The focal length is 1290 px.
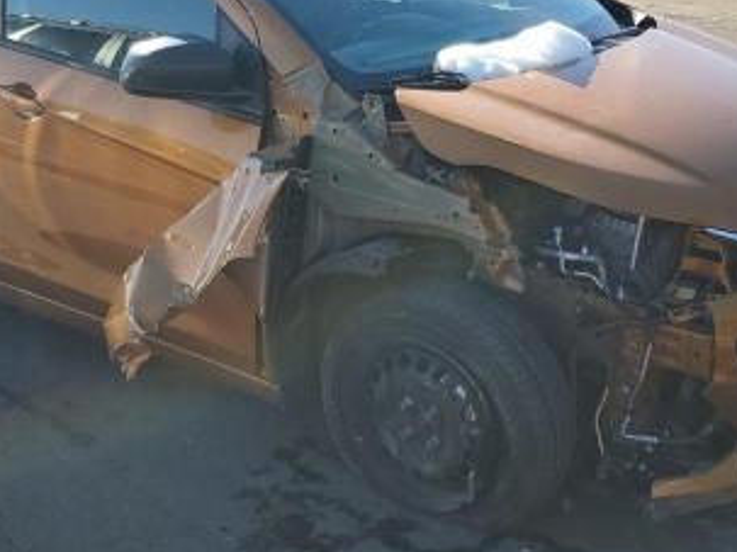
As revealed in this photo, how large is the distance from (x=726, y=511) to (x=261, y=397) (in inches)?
53.8

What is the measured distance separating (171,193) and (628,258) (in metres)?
1.36

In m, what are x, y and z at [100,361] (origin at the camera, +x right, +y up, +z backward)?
(-0.99, -0.31, -4.75)

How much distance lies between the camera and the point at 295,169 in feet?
11.5

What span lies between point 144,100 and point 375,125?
797mm

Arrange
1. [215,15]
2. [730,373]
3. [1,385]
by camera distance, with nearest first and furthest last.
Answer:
[730,373], [215,15], [1,385]

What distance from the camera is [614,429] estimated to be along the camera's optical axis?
10.8 feet

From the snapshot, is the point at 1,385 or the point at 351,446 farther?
the point at 1,385

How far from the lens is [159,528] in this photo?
369 centimetres

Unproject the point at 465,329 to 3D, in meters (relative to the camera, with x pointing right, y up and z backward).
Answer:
(0.25, -0.13, -3.30)

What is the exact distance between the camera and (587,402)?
11.2 ft

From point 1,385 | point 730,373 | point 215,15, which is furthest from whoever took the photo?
point 1,385

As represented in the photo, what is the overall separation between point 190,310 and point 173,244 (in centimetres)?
29

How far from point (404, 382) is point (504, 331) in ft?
1.24

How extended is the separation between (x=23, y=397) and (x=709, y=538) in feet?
7.67

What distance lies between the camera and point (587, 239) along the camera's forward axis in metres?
3.27

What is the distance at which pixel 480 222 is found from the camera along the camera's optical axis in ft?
10.6

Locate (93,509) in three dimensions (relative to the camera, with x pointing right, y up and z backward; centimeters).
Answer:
(-80, -68, -379)

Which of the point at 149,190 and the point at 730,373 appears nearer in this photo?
the point at 730,373

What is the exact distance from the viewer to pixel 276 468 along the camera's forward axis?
13.0ft

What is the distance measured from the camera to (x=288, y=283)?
366 centimetres

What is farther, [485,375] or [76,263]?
[76,263]

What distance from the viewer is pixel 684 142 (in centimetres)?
331
